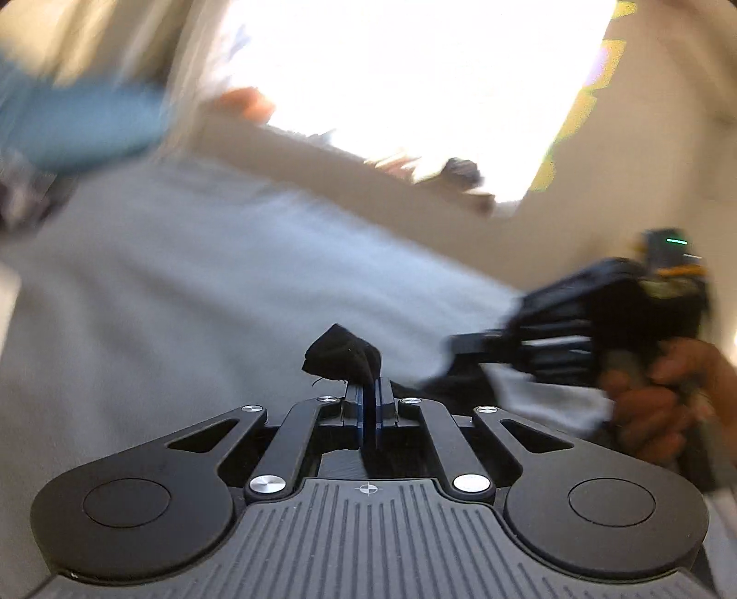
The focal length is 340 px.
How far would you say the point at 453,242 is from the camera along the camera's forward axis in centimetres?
145.9

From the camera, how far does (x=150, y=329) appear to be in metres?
0.201

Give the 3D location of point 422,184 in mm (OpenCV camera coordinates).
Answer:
(212, -480, 1362)

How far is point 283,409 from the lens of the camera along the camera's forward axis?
20.1cm

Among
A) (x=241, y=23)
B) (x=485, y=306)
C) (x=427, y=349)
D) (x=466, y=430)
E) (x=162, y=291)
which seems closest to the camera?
(x=466, y=430)

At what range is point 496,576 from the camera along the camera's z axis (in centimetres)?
3.7

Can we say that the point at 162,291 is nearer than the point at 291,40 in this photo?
Yes

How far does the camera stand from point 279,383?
0.719ft

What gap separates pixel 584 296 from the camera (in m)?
0.161

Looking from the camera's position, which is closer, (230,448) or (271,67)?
(230,448)

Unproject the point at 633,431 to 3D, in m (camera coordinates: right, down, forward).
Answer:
(0.148, 0.074, 0.141)

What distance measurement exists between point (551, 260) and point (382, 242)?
1.213m

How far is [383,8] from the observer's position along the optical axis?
132.0 cm

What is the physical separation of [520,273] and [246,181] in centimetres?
132.2

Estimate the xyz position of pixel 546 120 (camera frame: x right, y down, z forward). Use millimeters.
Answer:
(852, -875, 1345)

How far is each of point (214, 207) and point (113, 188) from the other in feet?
0.519

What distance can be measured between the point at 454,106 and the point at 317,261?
4.815 feet

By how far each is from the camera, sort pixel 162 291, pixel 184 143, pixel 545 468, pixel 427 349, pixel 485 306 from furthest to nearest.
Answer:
pixel 184 143 → pixel 485 306 → pixel 427 349 → pixel 162 291 → pixel 545 468

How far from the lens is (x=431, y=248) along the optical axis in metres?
1.460

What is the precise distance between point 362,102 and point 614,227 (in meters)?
1.488

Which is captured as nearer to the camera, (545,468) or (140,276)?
(545,468)

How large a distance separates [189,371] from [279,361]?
0.224 feet

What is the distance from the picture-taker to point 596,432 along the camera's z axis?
0.332 metres
